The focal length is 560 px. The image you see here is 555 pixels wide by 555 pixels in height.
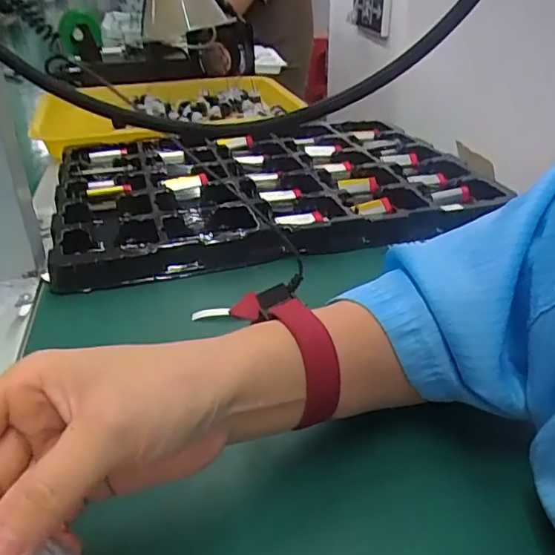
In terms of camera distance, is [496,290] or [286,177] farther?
[286,177]

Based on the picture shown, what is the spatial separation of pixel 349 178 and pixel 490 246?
1.099ft

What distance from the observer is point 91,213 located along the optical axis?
0.56 metres

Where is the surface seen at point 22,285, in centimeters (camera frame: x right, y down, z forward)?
(-20.4, 0.6, 44.6)

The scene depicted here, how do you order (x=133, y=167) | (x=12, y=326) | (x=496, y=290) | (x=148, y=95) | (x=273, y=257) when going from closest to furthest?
1. (x=496, y=290)
2. (x=12, y=326)
3. (x=273, y=257)
4. (x=133, y=167)
5. (x=148, y=95)

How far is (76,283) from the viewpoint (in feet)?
1.44

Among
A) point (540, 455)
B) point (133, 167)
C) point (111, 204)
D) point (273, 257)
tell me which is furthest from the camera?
point (133, 167)

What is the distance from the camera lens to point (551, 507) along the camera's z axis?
23.3 cm

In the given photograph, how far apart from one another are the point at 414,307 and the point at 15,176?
0.32 metres

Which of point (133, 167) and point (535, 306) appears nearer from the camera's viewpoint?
point (535, 306)

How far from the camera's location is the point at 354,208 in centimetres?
53.0

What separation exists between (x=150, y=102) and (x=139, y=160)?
313 mm

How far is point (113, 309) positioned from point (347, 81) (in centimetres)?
201.5

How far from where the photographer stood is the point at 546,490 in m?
0.24

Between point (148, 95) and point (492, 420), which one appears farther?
point (148, 95)

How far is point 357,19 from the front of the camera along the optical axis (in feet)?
6.42

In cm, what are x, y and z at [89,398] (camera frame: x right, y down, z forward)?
(-6.9, 4.4, 20.4)

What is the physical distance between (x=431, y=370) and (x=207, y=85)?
0.79 metres

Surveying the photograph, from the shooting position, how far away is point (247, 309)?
11.30 inches

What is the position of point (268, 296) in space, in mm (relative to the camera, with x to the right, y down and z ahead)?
(-5, 9, 278)

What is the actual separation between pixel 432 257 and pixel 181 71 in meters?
0.95

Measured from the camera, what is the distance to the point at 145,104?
947 millimetres

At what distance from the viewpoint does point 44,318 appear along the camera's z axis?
42.9cm
